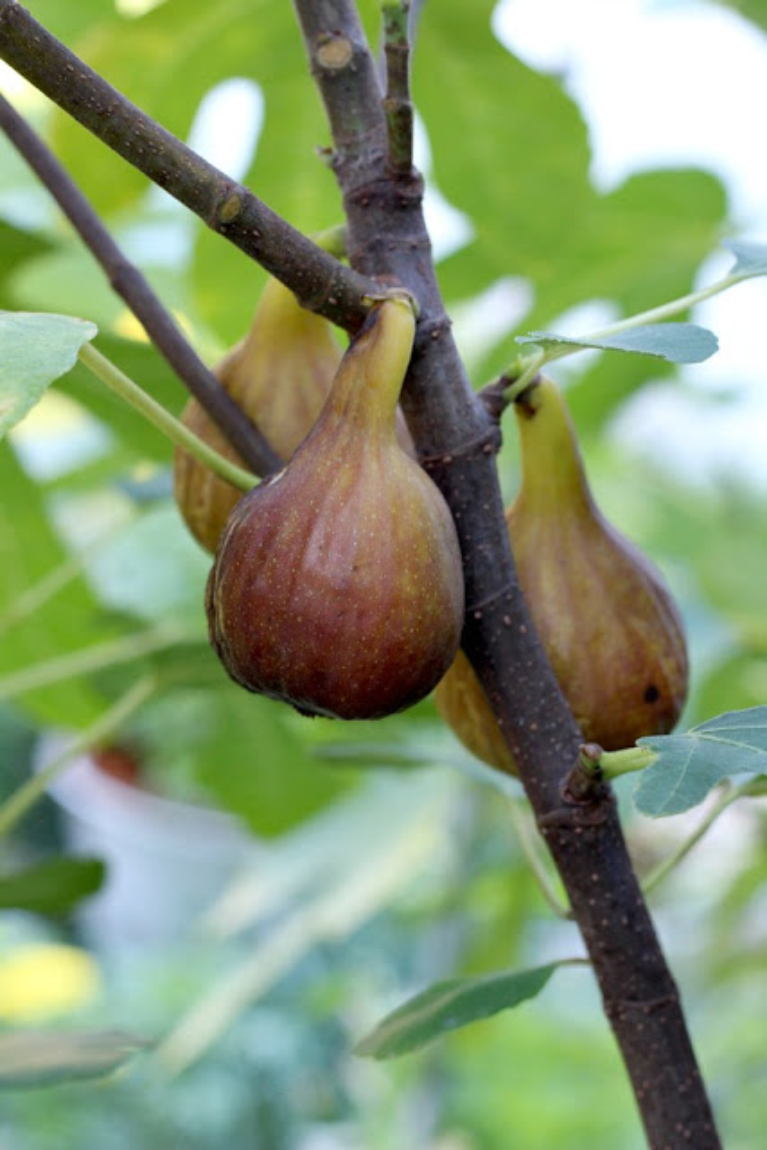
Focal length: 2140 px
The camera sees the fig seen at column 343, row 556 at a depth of 37 centimetres.
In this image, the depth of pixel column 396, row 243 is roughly 40 centimetres.
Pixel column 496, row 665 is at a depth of 40 centimetres.
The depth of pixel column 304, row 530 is 37 centimetres.
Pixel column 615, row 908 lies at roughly 40 centimetres from the camera.
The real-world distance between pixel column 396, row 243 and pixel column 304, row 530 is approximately 7 centimetres.
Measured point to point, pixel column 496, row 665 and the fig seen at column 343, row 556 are 5 centimetres apart.
